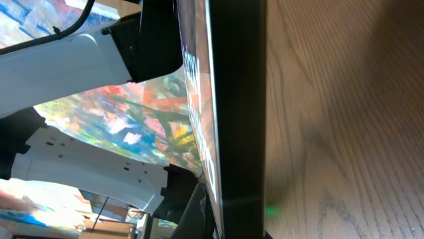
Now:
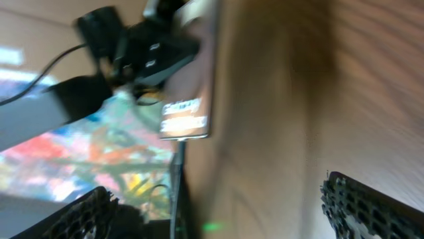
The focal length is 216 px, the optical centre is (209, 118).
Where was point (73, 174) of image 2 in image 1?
[127, 112]
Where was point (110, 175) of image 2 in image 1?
[159, 120]
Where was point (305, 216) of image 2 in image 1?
out of view
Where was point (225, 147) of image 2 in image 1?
[319, 134]
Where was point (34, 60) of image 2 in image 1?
out of view
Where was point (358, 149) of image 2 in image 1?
out of view
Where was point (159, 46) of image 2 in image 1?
out of view
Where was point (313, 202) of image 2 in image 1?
out of view
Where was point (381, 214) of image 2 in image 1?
on the gripper
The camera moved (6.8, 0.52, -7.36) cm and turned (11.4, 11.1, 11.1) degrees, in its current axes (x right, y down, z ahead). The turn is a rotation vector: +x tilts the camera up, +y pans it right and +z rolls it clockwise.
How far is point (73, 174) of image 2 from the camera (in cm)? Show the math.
Match in image 1: (127, 112)
Lens distortion: small
With the camera's turn undone = (127, 112) rotated by (-11.4, -11.1, -11.1) degrees = (77, 179)
Shift in y = 179 - 174 = 5 px, too small to triangulate
Estimated depth: about 105.6 cm
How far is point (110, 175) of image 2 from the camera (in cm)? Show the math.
Match in image 1: (159, 120)
Lens distortion: small
With the camera's turn undone = (159, 120) rotated by (-11.4, -11.1, -11.1) degrees = (116, 180)
Shift in x = 116 - 110 = 6 px, too small to triangulate
Estimated depth: about 111.6 cm
